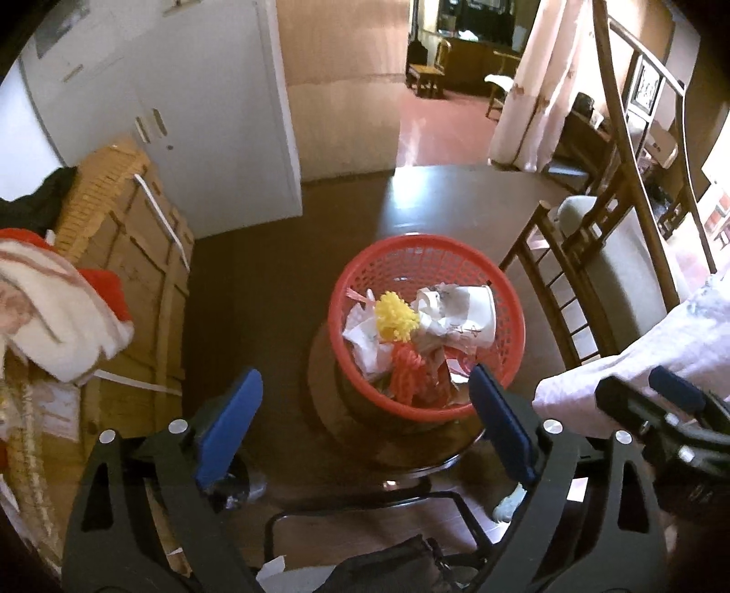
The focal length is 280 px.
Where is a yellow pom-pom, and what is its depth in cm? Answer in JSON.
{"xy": [396, 319], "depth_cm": 28.9}
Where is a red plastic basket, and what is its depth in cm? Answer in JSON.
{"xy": [404, 264], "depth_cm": 34.2}
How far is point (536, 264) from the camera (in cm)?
63.4
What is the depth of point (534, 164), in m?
1.460
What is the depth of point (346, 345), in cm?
28.2
